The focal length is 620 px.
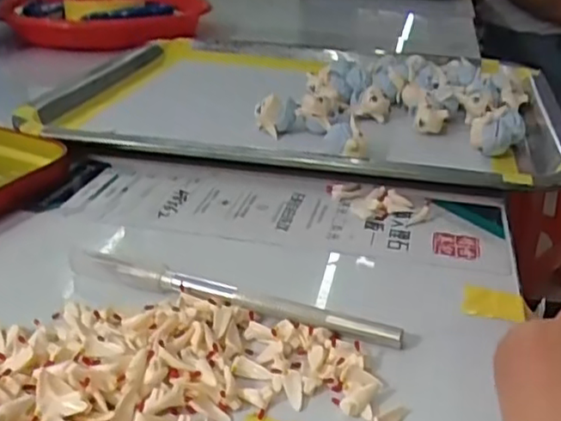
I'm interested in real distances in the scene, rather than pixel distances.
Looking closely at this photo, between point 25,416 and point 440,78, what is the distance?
37.3 centimetres

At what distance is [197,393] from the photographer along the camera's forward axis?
0.680 ft

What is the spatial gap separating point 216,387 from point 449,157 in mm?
256

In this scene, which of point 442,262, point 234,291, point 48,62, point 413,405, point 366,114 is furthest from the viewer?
point 48,62

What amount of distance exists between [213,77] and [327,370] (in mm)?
394

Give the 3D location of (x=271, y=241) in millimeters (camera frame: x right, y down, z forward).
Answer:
(-4, 15, 307)

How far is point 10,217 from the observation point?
326 mm

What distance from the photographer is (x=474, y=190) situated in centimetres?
34.0

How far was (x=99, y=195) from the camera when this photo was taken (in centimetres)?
35.2

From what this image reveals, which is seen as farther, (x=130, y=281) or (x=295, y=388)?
(x=130, y=281)

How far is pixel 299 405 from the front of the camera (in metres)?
0.210

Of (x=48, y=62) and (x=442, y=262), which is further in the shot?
(x=48, y=62)

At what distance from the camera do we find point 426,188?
1.130ft

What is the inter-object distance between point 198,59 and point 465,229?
1.170 feet

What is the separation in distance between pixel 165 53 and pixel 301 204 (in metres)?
0.304

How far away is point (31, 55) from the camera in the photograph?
63.9cm

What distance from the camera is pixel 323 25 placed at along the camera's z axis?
97.2 cm

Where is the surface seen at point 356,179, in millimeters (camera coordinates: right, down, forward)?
(43, -17, 352)

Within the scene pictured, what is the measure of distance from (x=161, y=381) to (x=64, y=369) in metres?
0.031

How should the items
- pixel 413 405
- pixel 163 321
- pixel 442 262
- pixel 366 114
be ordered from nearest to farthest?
1. pixel 413 405
2. pixel 163 321
3. pixel 442 262
4. pixel 366 114

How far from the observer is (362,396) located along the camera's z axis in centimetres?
20.7

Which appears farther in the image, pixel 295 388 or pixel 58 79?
pixel 58 79

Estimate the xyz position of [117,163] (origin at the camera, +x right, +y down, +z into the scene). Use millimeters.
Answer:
(-99, -28, 386)
